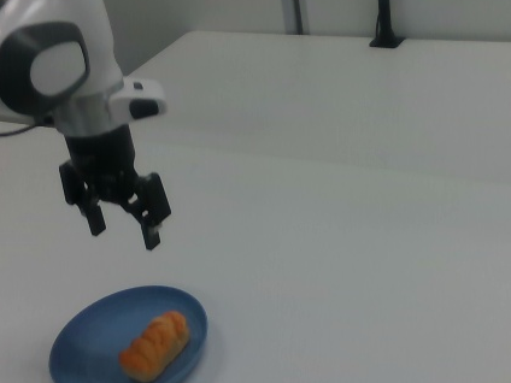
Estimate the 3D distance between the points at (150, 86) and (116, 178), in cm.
11.9
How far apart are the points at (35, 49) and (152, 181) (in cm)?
22.2
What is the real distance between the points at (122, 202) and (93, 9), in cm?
23.4
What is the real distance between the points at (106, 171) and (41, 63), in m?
0.179
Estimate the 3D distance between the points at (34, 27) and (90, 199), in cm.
26.0
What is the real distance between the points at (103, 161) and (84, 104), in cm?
7.6
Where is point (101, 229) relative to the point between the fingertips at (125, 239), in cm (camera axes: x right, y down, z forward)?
-3.6, -1.1, 2.1
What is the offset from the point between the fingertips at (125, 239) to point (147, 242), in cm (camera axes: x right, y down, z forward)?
3.5, 0.2, -3.7
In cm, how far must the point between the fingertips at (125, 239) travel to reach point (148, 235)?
5.4
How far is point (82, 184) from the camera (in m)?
0.946
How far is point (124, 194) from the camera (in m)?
0.884
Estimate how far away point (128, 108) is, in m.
0.829
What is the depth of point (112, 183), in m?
0.884
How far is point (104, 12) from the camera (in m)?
0.794
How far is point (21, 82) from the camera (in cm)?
70.1
